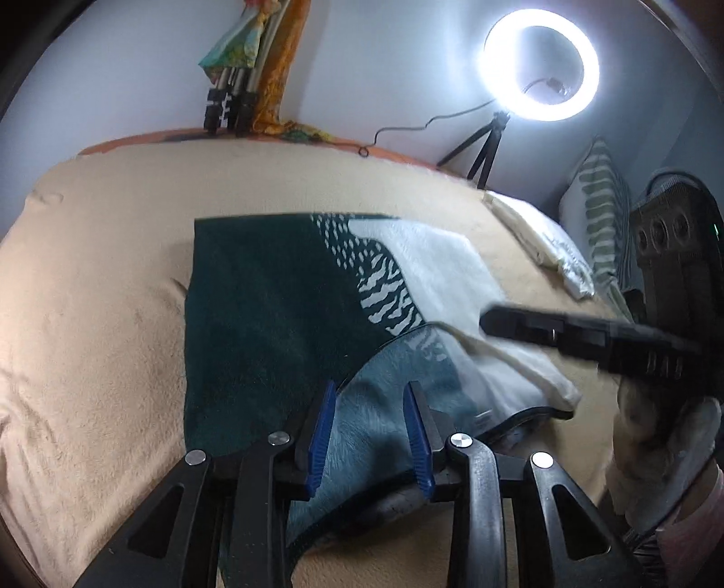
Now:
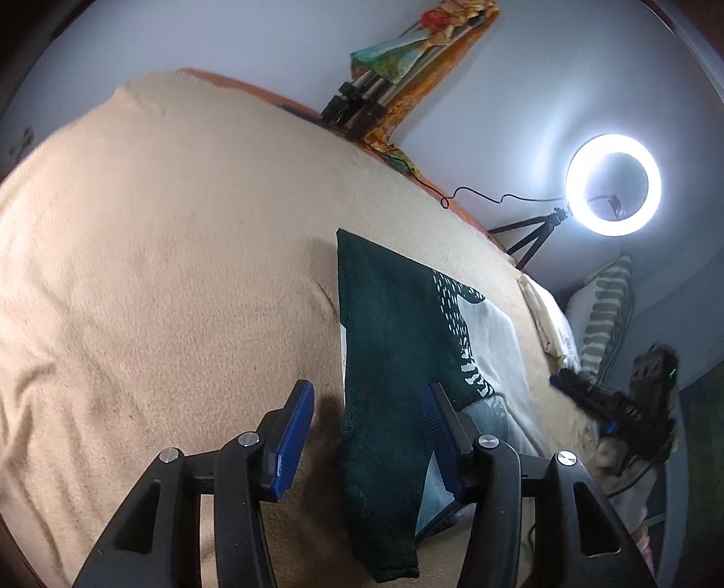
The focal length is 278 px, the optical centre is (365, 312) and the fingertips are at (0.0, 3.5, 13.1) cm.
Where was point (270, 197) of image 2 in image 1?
[139, 224]
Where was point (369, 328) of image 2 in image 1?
[225, 302]
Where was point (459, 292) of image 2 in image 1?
[352, 218]
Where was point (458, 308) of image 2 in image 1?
[351, 235]
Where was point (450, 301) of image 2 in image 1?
[336, 231]
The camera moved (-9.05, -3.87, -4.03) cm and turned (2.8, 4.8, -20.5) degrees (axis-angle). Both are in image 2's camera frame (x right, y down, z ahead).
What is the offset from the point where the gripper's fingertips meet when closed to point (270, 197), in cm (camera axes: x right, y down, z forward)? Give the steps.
Same point in image 1: (139, 224)
Lens distortion: too large to triangulate
Estimated depth ≈ 19.2 cm
Right of the camera ≈ -7.3 cm
Down from the camera ≈ -8.8 cm
Offset = (right, down, depth) − fingertips = (-7.3, -8.8, 19.2) − (0.0, 3.5, 13.1) = (-7.3, -12.3, 6.1) cm
Between the fingers? no
